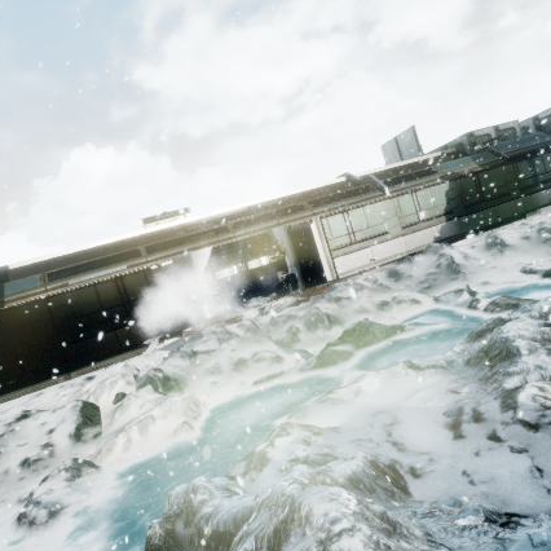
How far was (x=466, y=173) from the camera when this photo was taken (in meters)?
20.2

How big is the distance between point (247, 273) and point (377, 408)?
18.9 metres

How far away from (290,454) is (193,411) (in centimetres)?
383

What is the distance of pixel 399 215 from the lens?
18625 mm

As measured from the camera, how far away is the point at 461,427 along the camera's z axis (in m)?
5.06

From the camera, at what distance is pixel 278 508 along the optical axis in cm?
299

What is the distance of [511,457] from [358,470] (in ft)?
5.03

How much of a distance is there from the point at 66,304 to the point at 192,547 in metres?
12.3

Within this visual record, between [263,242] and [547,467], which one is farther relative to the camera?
[263,242]

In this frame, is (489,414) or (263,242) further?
(263,242)

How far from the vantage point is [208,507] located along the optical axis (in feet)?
12.6

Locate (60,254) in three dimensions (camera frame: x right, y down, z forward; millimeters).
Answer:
(-8969, -866, 16888)

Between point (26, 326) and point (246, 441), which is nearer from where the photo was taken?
point (246, 441)

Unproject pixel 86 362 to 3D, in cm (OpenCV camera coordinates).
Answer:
(-663, 306, 1410)

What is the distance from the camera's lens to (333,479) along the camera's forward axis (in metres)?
3.97

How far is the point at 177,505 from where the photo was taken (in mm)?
4186

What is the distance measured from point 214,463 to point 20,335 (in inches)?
397

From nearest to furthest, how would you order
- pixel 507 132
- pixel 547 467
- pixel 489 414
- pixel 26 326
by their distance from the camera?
pixel 547 467 → pixel 489 414 → pixel 26 326 → pixel 507 132

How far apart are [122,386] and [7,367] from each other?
242 inches

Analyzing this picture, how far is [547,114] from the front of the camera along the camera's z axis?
77.6 feet

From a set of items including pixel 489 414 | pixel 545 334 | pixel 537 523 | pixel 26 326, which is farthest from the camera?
pixel 26 326

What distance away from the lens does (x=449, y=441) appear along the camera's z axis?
495 centimetres

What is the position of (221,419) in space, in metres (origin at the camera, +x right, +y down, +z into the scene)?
(-1.18, 3.13, 8.83)
